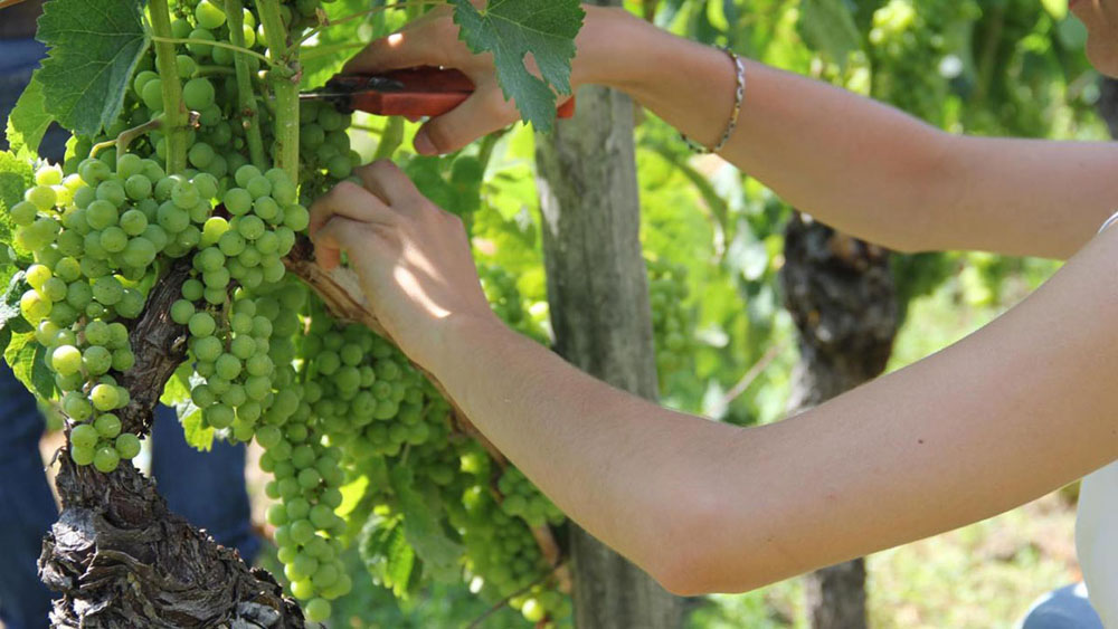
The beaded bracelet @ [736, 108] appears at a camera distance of 126.8 cm.
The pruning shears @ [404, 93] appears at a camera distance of 106.5 cm.
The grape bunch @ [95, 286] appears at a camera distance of 90.9 cm.
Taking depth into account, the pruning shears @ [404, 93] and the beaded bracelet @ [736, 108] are 30.0 cm apart.
